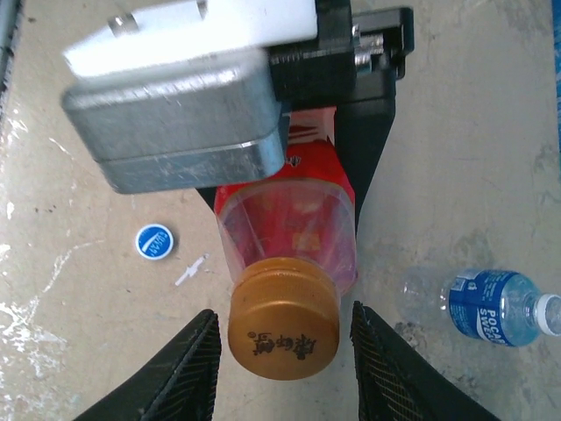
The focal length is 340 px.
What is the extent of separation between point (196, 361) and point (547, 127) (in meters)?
0.654

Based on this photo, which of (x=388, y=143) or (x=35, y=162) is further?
(x=388, y=143)

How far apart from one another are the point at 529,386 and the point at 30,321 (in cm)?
57.7

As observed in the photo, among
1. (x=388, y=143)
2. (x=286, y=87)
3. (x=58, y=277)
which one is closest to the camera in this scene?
(x=286, y=87)

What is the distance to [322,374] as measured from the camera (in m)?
0.338

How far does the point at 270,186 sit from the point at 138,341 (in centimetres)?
22.8

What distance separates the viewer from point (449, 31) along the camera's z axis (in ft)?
1.530

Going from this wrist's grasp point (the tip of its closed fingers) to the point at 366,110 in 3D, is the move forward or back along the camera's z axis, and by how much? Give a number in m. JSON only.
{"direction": "forward", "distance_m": 0.019}

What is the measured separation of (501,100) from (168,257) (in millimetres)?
505

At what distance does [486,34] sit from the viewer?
498mm

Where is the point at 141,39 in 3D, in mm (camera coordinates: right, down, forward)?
(-27, -32, 65)

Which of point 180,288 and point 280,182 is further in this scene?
point 180,288

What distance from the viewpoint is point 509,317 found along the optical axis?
0.903 ft

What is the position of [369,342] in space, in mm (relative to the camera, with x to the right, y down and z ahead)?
(20, 30, 76)

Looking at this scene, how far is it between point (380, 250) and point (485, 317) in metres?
0.123

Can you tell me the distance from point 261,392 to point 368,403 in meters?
0.264

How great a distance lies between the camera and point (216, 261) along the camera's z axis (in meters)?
0.308

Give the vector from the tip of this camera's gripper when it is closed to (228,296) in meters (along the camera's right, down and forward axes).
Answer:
(-0.049, 0.047, 0.213)

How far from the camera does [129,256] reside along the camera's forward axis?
11.03 inches

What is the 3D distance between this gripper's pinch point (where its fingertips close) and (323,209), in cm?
3.8

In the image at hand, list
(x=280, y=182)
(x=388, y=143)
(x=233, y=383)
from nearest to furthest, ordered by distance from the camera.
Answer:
1. (x=280, y=182)
2. (x=233, y=383)
3. (x=388, y=143)

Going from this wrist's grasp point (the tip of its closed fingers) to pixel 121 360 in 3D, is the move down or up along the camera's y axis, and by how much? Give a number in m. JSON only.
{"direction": "down", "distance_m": 0.087}

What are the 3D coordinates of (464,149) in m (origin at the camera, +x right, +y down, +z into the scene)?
(0.243, -0.078, 0.452)

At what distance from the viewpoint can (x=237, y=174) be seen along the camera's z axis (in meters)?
0.070

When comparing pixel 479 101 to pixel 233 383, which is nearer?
pixel 233 383

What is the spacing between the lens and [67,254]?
263 millimetres

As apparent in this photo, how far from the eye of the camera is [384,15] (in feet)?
0.355
